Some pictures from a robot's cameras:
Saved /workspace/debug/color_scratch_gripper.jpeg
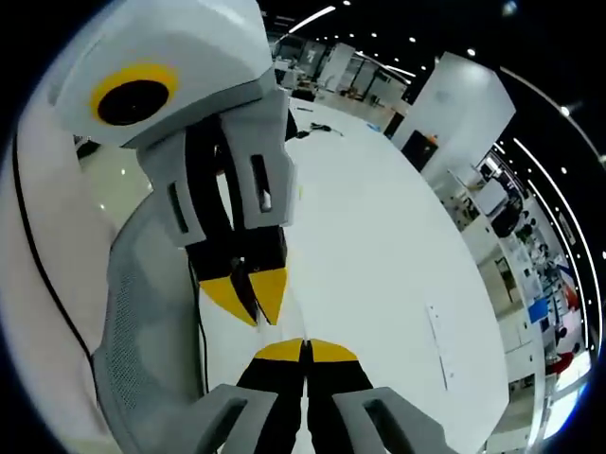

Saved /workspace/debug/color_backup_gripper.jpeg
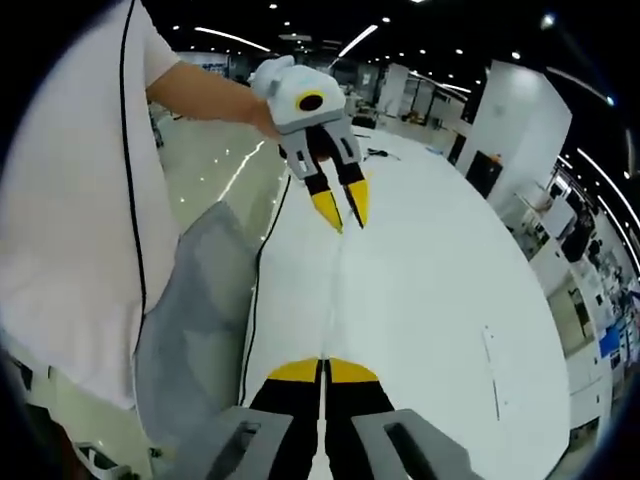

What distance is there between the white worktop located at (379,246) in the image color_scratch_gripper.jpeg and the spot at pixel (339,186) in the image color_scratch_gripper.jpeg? 252 millimetres
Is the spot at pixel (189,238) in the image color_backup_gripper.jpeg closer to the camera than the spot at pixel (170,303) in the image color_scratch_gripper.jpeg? no
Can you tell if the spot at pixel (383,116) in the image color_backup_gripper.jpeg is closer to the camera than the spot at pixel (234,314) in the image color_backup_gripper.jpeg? no
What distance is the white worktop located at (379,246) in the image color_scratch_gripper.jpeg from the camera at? 560 millimetres
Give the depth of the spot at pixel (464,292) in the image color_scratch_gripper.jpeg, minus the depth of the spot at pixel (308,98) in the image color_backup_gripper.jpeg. 441 millimetres
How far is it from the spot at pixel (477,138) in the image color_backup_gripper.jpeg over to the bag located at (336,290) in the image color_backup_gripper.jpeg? 3209 millimetres
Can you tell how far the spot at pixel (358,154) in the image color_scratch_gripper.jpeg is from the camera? 916 millimetres
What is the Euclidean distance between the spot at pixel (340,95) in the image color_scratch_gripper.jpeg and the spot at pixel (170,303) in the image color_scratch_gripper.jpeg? 6787 millimetres
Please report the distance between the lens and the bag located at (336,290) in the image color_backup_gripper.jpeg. 452 millimetres
